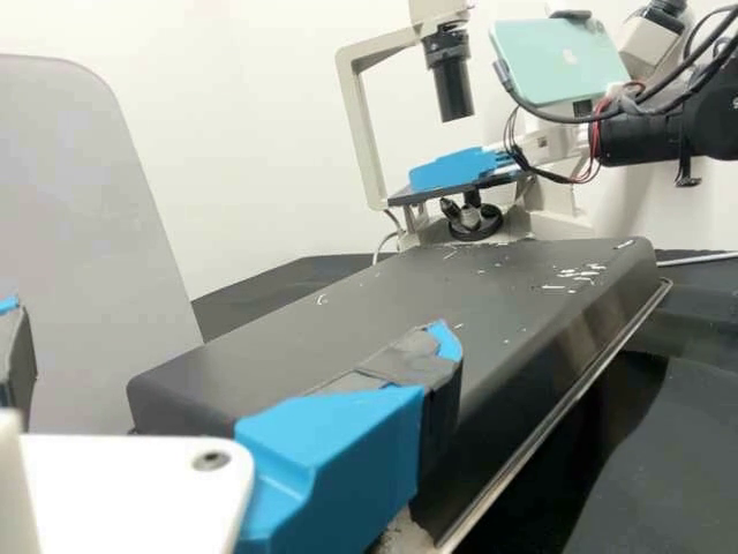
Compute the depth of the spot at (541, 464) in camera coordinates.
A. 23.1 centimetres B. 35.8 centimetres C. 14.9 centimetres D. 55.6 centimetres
B.
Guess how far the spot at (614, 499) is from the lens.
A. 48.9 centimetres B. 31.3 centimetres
B.
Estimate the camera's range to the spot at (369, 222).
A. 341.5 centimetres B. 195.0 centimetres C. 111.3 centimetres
C.
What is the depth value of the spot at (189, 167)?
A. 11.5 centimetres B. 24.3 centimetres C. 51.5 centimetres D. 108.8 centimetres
D.
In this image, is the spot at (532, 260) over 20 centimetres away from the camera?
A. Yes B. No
A.
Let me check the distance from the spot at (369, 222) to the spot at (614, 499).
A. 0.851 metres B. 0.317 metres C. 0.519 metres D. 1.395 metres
A.
